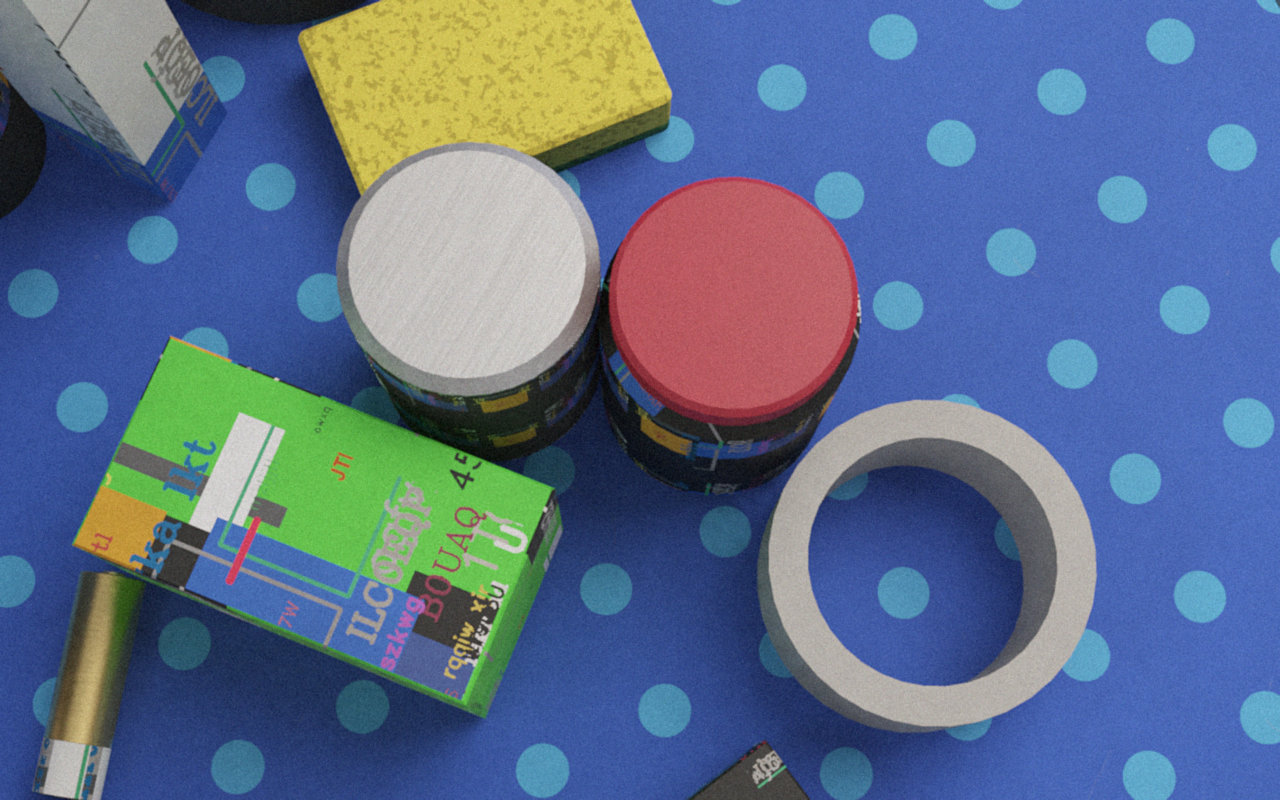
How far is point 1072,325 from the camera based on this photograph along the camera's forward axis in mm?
630

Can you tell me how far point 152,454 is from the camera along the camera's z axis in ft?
1.748

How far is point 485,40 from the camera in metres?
0.618

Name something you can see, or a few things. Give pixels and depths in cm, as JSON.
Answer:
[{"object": "sponge", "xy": [487, 79], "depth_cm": 61.5}]

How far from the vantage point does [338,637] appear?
20.57 inches

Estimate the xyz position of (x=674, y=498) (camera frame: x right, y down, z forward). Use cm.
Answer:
(1.1, 3.3, 61.5)

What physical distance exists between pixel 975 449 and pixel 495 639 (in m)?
0.160

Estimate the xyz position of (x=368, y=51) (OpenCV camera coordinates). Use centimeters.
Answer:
(-9.0, -11.6, 61.7)

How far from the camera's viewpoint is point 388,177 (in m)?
0.523

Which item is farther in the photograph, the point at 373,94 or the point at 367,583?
the point at 373,94

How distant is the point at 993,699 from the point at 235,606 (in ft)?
0.735

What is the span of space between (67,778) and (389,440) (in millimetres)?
153

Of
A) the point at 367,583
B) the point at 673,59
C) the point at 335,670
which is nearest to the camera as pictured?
the point at 367,583

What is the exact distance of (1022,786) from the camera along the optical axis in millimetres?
597

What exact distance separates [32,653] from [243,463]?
4.94 inches

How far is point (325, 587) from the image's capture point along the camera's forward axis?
52.5cm

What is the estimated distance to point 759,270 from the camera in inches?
20.05

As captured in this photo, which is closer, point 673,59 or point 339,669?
point 339,669
